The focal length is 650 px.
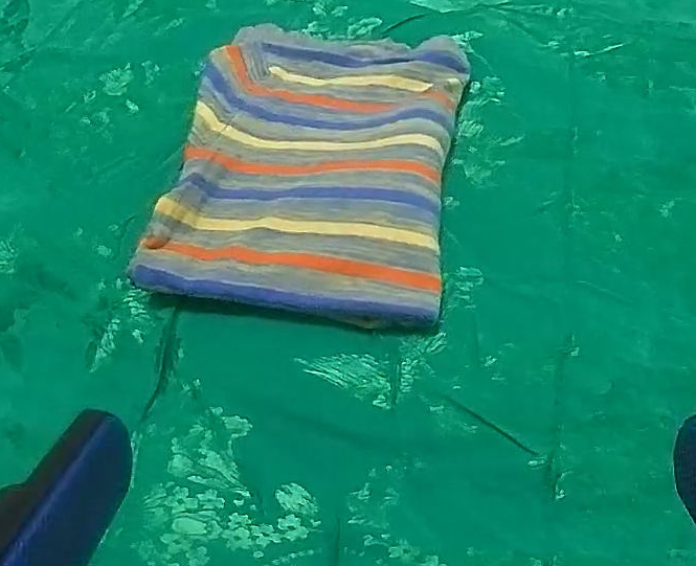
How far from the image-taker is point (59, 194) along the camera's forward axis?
46.9 cm

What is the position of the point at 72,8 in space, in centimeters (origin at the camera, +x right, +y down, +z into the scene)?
(-30.4, -28.7, 60.9)

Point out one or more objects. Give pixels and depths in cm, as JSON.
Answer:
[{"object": "striped shirt", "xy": [312, 191], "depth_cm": 43.9}]

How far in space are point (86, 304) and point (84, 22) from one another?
13.63 inches

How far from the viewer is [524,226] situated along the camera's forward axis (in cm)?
45.3

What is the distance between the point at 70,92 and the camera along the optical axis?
0.534 metres

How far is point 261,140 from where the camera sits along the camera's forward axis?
46.7 cm

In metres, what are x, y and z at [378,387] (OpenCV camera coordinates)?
(0.018, 0.063, 0.385)

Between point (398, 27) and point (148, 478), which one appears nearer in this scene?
point (148, 478)

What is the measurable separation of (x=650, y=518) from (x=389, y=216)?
25.5cm

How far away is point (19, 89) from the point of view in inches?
21.12

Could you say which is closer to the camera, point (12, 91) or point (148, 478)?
point (148, 478)

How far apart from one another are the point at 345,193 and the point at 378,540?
22.8 centimetres

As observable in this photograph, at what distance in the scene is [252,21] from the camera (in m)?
0.589

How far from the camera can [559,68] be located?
554mm

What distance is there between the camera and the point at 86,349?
398 millimetres

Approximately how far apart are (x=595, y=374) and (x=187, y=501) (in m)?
0.259

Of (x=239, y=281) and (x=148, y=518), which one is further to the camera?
(x=239, y=281)
